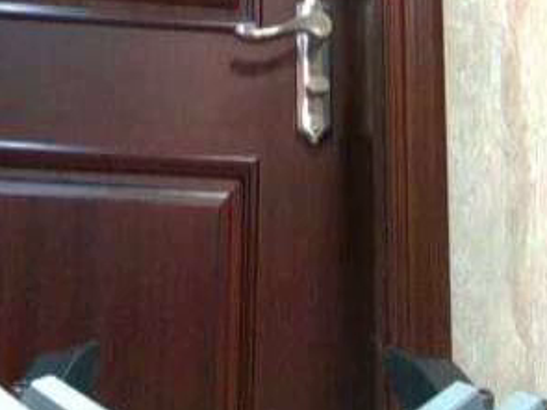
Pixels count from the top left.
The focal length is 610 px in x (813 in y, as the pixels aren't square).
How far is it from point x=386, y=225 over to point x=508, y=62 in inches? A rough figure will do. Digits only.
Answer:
8
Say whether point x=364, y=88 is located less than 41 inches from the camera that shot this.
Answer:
yep
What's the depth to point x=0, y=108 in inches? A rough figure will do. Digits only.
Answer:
28
